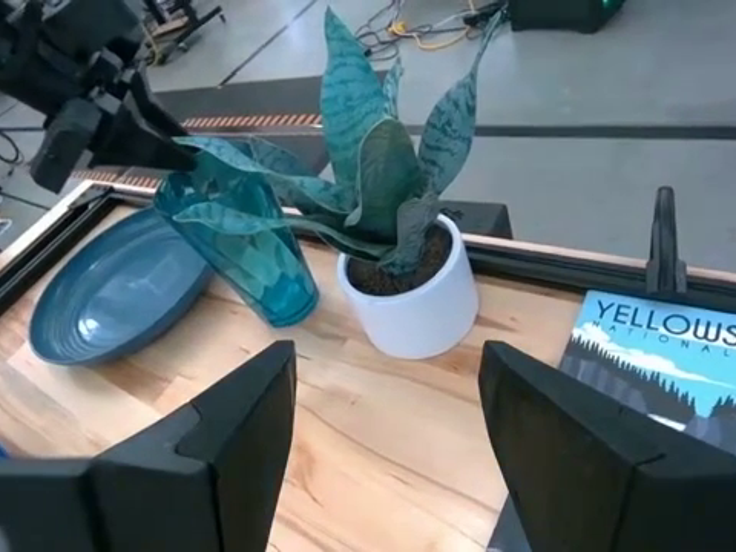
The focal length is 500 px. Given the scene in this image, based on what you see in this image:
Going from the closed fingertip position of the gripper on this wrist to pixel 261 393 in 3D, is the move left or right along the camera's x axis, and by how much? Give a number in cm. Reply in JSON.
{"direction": "left", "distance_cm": 2.2}

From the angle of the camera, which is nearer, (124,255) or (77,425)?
(77,425)

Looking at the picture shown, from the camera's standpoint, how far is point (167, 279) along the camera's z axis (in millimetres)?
590

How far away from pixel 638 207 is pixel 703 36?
3.582ft

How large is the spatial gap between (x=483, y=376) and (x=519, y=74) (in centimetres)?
262.6

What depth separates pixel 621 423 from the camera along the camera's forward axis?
70mm

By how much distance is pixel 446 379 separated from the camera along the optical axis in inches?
15.05

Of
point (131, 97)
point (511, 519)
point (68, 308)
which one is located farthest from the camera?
point (68, 308)

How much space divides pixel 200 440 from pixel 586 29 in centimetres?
295.2

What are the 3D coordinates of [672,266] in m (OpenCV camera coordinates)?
(0.210, -0.007, 0.355)

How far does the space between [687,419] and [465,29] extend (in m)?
3.183

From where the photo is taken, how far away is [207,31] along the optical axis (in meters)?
5.020

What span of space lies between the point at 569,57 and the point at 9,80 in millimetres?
2549

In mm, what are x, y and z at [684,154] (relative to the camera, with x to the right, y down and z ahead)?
(1055, -407, 1719)

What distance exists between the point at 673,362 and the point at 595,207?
148.7 cm

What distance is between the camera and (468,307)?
39.2 centimetres

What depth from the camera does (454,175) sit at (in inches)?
12.24

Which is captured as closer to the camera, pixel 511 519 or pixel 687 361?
pixel 511 519

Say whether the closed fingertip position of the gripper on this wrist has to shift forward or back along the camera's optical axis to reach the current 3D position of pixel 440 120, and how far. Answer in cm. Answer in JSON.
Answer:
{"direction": "forward", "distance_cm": 21.0}

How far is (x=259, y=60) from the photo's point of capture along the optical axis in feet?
12.775

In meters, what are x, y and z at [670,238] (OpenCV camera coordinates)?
(0.215, -0.027, 0.366)

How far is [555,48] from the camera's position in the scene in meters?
2.491

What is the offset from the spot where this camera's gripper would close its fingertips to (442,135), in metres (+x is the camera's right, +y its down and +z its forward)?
(0.042, -0.108, 0.210)

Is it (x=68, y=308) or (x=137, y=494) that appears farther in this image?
(x=68, y=308)

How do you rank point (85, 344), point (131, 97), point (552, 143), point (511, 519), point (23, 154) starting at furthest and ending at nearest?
point (23, 154) > point (552, 143) > point (85, 344) > point (131, 97) > point (511, 519)

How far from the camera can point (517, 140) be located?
6.861 feet

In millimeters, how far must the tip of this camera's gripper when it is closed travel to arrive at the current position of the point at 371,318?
268
